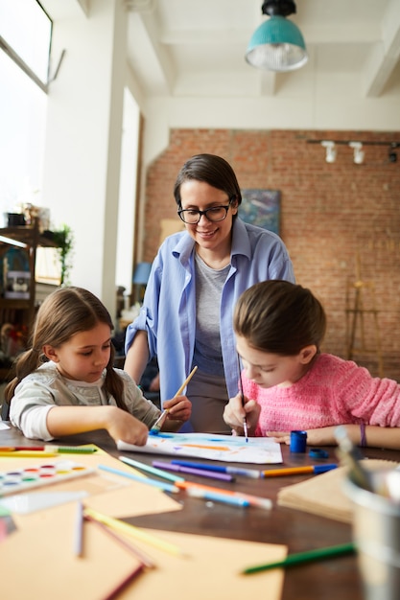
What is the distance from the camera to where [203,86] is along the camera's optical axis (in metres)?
7.50

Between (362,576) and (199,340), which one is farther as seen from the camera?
(199,340)

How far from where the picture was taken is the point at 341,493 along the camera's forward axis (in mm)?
807

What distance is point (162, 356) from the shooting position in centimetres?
203

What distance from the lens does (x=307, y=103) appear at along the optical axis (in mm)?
7457

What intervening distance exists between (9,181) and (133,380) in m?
2.94

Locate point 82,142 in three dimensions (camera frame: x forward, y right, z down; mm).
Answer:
(4570, -933, -1259)

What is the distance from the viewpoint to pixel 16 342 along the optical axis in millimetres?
3926

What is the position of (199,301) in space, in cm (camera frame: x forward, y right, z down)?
(202, 0, 1)

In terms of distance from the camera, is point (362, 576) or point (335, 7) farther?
point (335, 7)

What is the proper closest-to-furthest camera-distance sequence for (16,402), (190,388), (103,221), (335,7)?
(16,402) → (190,388) → (103,221) → (335,7)

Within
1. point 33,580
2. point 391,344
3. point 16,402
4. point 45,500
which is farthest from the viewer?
point 391,344

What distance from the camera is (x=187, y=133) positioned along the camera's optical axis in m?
7.63

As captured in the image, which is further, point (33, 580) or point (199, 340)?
point (199, 340)

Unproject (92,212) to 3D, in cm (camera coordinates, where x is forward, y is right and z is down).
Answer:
(455, -85, -70)

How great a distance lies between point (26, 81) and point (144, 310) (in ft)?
10.5

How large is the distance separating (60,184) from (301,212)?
3.79 m

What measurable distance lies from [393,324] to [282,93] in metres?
3.32

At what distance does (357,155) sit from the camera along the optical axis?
6938 mm

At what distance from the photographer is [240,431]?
1454 mm

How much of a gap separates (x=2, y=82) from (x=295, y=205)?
167 inches

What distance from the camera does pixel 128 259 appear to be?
7320 millimetres

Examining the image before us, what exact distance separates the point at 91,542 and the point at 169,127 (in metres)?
7.45
